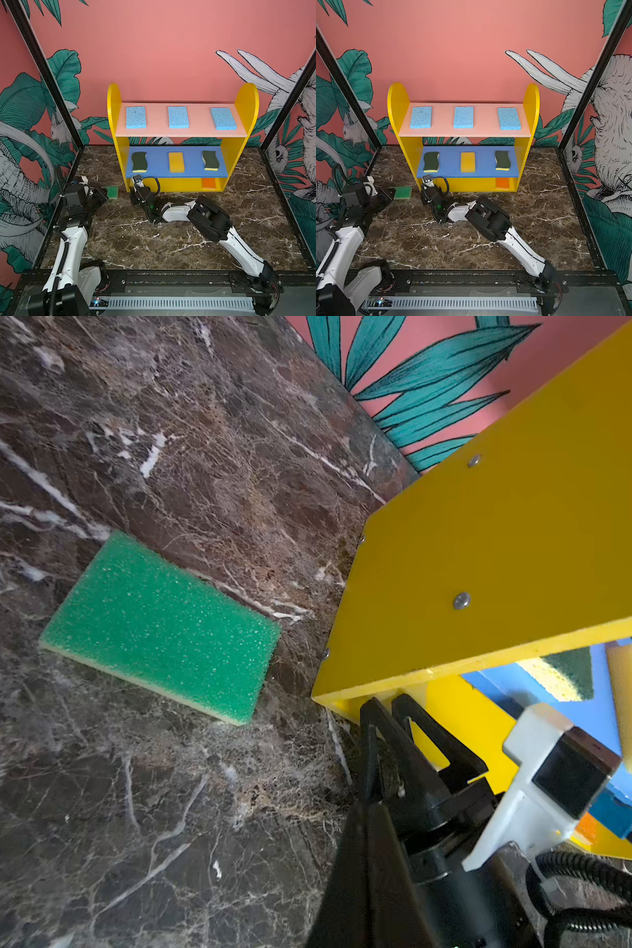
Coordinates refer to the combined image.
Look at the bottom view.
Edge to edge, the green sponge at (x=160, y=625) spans 6.9 cm.
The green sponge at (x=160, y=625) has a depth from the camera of 20.6 cm.
